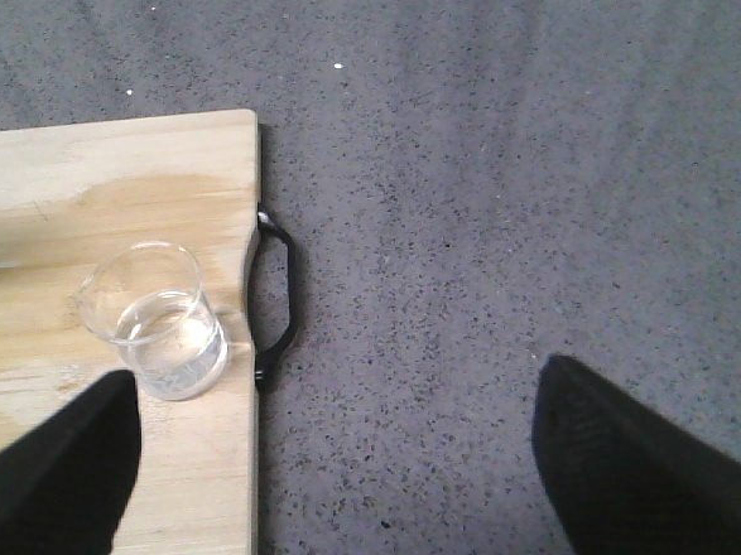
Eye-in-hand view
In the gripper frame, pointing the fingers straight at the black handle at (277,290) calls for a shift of 33 mm left and 72 mm down.
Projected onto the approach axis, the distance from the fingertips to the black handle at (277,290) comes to 204 mm.
